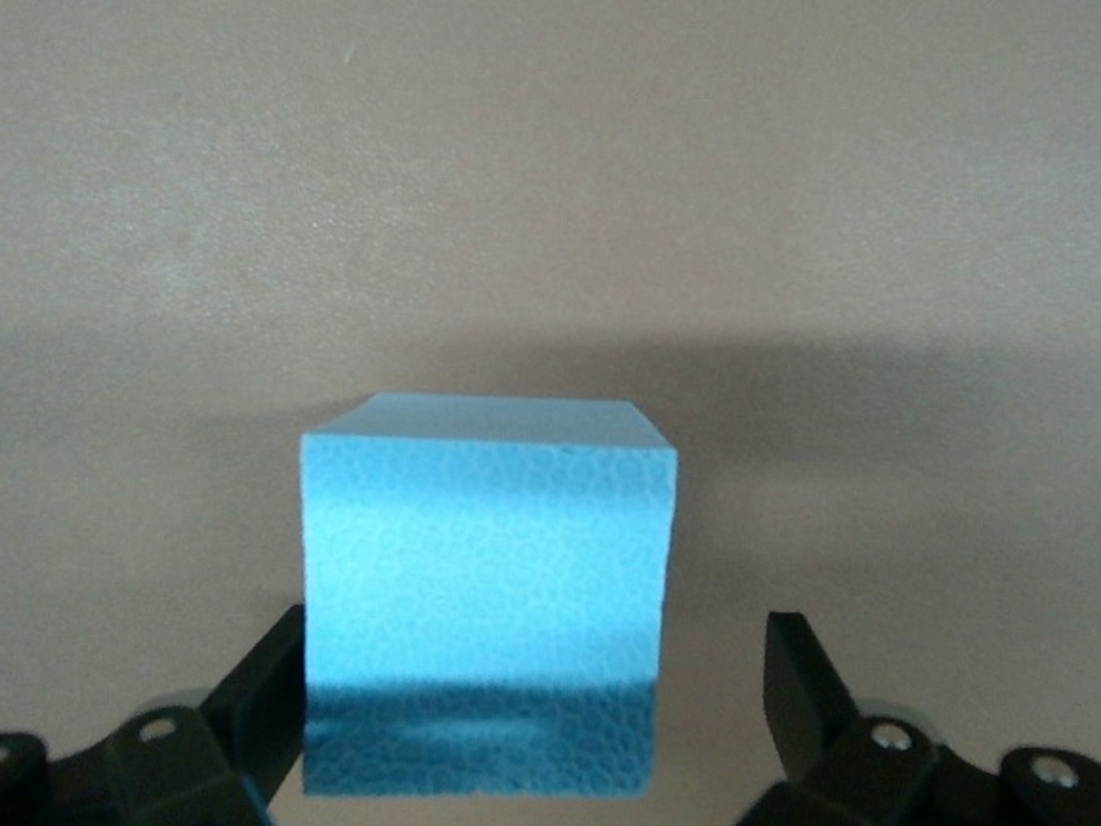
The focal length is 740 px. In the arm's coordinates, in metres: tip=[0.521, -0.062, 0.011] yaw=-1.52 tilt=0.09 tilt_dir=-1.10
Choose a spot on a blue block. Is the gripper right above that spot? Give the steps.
Blue block: pixel (485, 538)
Spot straight below the gripper: (549, 655)
Offset right in the picture ≈ -0.010 m
Offset up in the picture ≈ 0.040 m
Picture right, in the arm's axes = (cos(yaw), sin(yaw)) = (cos(-1.52), sin(-1.52)) = (0.051, -0.999)
Picture up, in the arm's axes = (-sin(yaw), cos(yaw)) = (0.999, 0.051)
Move = offset right × picture right + offset up × picture up = -0.010 × (0.051, -0.999) + 0.040 × (0.999, 0.051) = (0.039, 0.012) m
New position = tip + move = (0.521, -0.062) + (0.039, 0.012) = (0.560, -0.050) m
Distance to move = √(0.039² + 0.012²) = 0.041 m
Lined up (within 0.02 m)? 0.041 ≥ 0.02, so no
